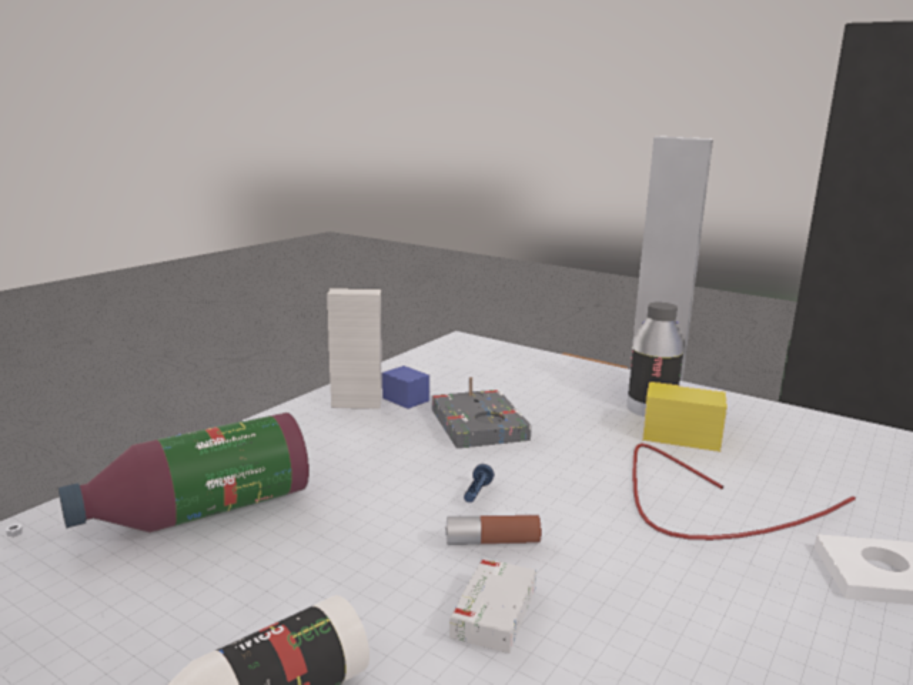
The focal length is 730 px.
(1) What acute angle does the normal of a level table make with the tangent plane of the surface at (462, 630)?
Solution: 0°
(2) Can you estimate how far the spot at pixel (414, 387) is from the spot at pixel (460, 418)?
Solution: 8.3 cm
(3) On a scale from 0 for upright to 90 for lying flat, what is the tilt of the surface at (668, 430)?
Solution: 0°
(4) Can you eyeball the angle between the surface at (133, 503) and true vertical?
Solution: 8°
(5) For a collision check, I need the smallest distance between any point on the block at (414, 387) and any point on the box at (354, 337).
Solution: 0.7 cm
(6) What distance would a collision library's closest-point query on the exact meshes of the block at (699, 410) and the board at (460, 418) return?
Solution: 11.1 cm
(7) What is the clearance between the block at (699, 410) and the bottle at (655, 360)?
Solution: 1.8 cm
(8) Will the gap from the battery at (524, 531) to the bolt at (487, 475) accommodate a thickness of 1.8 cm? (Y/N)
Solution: Y
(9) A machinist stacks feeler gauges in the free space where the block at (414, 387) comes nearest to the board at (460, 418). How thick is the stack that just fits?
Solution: 1.8 cm
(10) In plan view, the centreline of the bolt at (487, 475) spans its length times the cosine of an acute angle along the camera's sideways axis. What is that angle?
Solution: 72°
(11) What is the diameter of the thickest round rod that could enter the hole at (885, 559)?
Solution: 3.1 cm
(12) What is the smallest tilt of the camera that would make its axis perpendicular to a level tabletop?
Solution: 72°
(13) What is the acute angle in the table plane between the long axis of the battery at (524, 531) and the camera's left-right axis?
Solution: 4°
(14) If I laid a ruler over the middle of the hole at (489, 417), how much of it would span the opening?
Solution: 3.1 cm
